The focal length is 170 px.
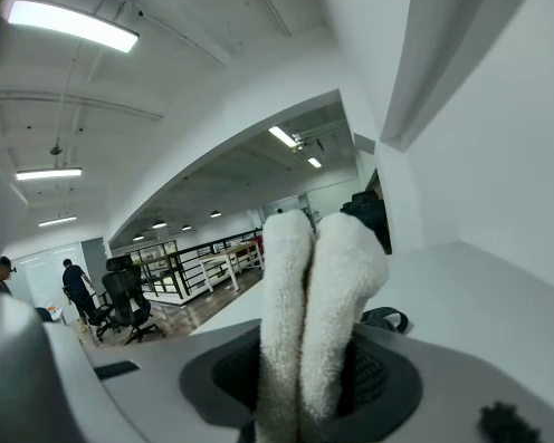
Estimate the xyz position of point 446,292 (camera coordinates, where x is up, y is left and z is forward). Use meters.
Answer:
(-0.165, -0.400, 0.258)

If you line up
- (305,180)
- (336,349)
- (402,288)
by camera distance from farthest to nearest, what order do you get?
(305,180) → (402,288) → (336,349)

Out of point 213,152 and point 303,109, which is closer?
point 303,109

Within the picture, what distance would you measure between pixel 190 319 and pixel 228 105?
9.754 feet

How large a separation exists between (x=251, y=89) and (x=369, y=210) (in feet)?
6.589

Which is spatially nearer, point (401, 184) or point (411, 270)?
point (411, 270)

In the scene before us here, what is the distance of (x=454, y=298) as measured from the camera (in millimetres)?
227

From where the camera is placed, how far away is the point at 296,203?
527.3 centimetres

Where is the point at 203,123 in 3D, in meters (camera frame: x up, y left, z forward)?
(1.347, 1.027, 2.147)

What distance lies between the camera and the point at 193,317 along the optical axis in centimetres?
225.9

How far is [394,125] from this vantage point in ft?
2.902

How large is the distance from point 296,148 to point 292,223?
465.1 centimetres

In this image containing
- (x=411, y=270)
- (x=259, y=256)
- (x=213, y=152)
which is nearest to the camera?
(x=411, y=270)

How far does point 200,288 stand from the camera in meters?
3.399

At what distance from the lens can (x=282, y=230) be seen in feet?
0.286

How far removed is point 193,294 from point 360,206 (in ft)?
11.408

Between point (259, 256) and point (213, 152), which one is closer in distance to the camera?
point (213, 152)

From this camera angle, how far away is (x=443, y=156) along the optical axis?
1.710 ft

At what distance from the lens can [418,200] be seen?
965 mm

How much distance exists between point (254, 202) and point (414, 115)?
16.377 ft

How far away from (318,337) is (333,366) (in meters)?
0.017

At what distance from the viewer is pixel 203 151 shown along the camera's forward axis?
2158mm

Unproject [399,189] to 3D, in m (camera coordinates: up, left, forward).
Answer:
(0.276, -0.935, 1.098)
